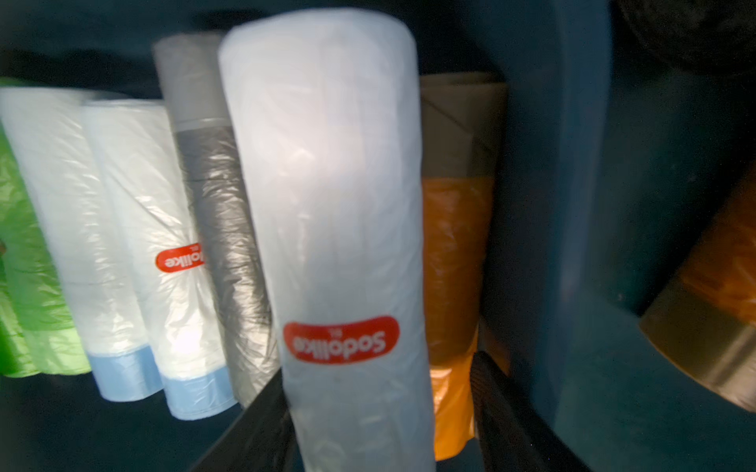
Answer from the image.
Does the grey roll at (185, 54) lie left or right of the jaws? Reply in plain English.
Left, I think.

how do i move the hand so it points straight at the red oval label at (366, 340), left/right and up/down
(in m) Reply in plain English.
0.007 m to the left and 0.039 m up, roughly.

Could you tell me how far to the left or right the white roll at (127, 128) is from the fingers, in m? Reply in plain English.
Best guess: 0.103 m to the left.

Guess how far the red oval label at (366, 340) is from the lens. (in m) Reply in plain English.
Somewhere near 0.061 m.

How far back from the lens is the grey roll at (185, 54), in m? Reply in plain English.
The depth is 0.093 m.

Estimate how far from the lens the white roll at (127, 128) is. (in m) Reply in plain English.
Its depth is about 0.103 m.

